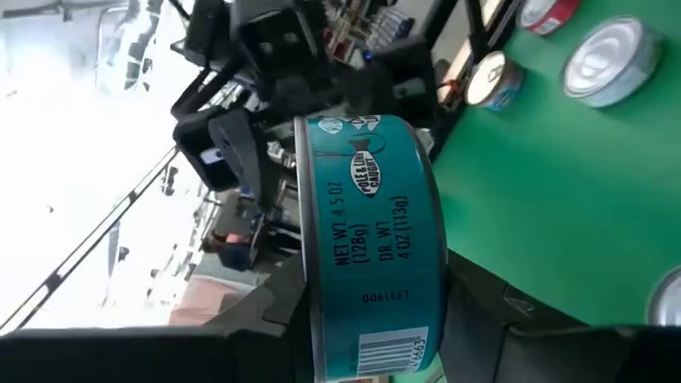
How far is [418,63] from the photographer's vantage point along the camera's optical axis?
226 millimetres

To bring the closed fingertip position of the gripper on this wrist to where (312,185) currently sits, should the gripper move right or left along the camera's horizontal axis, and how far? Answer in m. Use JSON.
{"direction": "left", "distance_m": 0.018}

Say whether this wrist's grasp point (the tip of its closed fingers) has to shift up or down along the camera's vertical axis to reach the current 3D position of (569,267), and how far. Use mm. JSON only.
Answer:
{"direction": "down", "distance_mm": 53}

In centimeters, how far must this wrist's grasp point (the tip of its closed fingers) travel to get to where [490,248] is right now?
39.4

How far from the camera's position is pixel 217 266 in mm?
4505

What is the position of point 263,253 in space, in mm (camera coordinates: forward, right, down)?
(4555, -1059, 781)

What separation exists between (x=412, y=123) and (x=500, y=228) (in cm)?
26.4

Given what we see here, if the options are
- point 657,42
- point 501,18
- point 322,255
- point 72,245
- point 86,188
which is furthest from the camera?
point 86,188

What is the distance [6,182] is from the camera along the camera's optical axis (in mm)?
2619

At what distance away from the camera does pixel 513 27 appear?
567 mm

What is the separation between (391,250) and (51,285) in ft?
10.96

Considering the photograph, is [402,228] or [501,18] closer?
[402,228]

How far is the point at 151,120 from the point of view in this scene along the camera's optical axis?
3617 millimetres

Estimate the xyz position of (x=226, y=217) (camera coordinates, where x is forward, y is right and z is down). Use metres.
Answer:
(4.256, -1.451, 0.283)

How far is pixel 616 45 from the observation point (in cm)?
32.9

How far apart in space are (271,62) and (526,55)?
444mm

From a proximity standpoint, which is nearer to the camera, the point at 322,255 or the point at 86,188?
the point at 322,255

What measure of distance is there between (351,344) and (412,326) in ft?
0.05

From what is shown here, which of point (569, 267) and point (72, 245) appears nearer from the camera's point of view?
point (569, 267)

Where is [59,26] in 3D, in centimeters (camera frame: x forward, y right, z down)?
(277.4, -231.4, -137.2)

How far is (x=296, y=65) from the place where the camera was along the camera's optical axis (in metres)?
0.24

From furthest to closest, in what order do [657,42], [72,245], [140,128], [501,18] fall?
[140,128] > [72,245] > [501,18] > [657,42]

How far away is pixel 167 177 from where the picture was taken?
399.9cm

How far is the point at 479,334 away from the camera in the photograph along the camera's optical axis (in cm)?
6.8

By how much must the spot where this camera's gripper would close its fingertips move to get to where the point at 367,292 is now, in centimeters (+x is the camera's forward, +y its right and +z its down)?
(-3.1, -0.5, 0.3)

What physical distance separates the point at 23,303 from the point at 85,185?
4.035ft

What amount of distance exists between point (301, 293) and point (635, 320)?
0.32m
